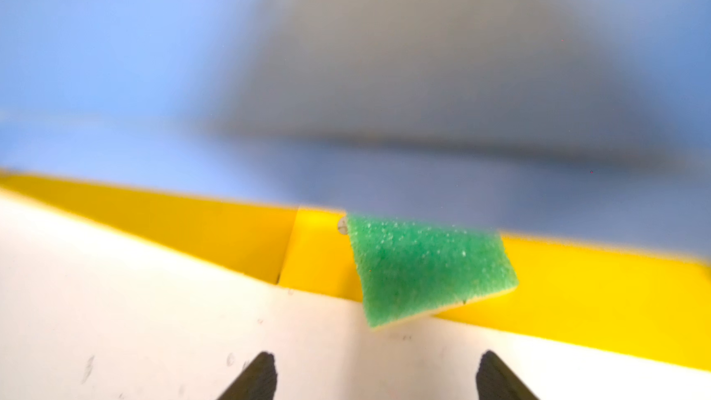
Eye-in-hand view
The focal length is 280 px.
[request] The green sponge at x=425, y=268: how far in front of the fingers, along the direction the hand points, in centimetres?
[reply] 3.9cm
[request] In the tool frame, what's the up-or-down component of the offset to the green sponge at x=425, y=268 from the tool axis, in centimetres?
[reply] 0.6cm up
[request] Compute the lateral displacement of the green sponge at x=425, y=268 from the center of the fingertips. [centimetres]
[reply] 2.4cm right
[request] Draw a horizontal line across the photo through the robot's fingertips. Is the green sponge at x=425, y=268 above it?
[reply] yes
